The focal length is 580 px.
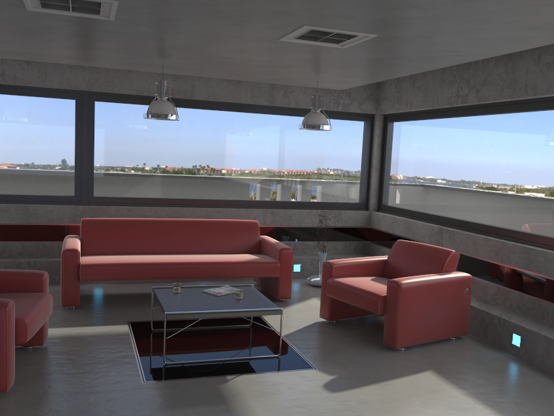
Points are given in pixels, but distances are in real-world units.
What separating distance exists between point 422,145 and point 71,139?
4.73 metres

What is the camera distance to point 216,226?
747cm

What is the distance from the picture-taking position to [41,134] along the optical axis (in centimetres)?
759

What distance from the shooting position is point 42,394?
408 centimetres

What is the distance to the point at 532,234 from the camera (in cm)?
594

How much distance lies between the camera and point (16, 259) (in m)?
7.29

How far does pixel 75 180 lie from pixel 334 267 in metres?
3.79

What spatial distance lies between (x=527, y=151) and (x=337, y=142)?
10.8ft

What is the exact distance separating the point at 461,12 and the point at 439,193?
439cm

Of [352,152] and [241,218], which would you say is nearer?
[241,218]

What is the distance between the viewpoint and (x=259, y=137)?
8.51 m

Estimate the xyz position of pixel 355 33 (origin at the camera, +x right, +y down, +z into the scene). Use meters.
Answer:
(0.55, -1.23, 4.14)

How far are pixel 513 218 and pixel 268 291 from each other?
9.85 feet

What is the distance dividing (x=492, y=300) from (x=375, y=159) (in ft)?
10.8

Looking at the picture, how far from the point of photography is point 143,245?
7.11 m

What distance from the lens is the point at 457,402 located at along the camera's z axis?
4.26 meters

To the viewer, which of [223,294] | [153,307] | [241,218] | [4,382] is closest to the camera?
[4,382]

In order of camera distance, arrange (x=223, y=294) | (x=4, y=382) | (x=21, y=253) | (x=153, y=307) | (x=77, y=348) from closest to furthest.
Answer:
1. (x=4, y=382)
2. (x=77, y=348)
3. (x=223, y=294)
4. (x=153, y=307)
5. (x=21, y=253)

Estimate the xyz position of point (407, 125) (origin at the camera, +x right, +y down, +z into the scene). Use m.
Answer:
(1.89, -1.19, 8.41)

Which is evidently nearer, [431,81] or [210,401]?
[210,401]

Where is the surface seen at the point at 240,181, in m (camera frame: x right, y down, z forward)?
(-0.53, -0.39, 8.48)

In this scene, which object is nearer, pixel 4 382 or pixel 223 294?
pixel 4 382

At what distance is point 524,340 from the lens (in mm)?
5287
